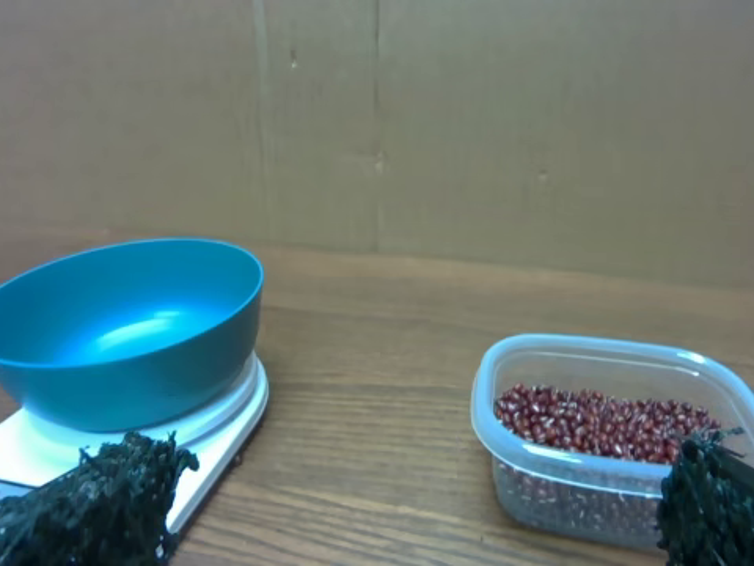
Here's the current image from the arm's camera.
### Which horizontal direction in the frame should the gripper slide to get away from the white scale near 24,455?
Right.

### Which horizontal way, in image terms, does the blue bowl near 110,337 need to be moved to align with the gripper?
Right.

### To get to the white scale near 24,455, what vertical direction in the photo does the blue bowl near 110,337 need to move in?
Down.

